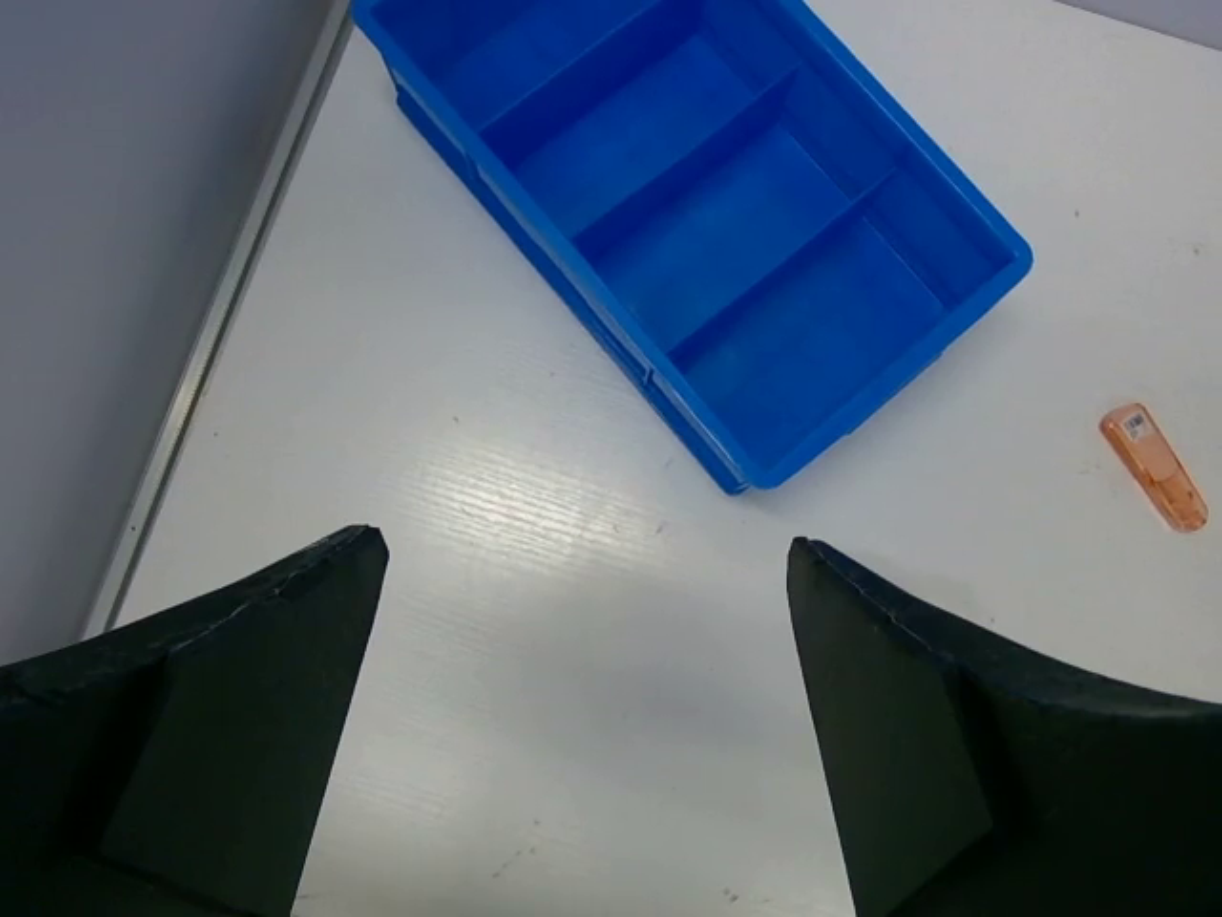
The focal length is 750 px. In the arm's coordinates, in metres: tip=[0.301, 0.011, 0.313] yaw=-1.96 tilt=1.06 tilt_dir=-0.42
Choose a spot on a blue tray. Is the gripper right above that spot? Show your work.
Blue tray: pixel (850, 277)
Going straight down, the gripper lands at: (577, 583)
Gap right in the image ≈ 0.169 m
Gap up in the image ≈ 0.191 m
Image right, in the arm's axes = (cos(yaw), sin(yaw)) = (cos(-1.96), sin(-1.96)) = (-0.379, -0.925)
Image up, in the arm's axes = (-sin(yaw), cos(yaw)) = (0.925, -0.379)
Move = gap right × image right + gap up × image up = 0.169 × (-0.379, -0.925) + 0.191 × (0.925, -0.379) = (0.113, -0.229) m
New position = tip + move = (0.301, 0.011) + (0.113, -0.229) = (0.414, -0.218) m
Distance to move = √(0.113² + (-0.229)²) = 0.255 m
Lined up (within 0.02 m)? 0.255 ≥ 0.02, so no
